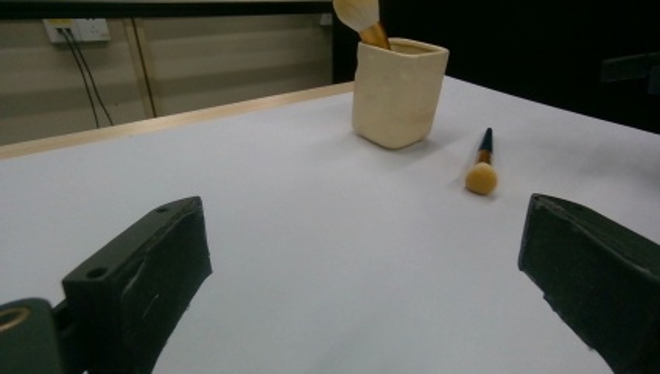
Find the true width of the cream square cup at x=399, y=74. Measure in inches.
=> 3.8
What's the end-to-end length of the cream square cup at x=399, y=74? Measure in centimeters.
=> 13.8
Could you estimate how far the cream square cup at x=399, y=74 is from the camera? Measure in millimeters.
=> 346
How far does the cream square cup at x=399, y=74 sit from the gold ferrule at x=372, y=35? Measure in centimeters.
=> 5.3
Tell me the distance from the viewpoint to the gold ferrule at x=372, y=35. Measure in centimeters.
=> 35.7
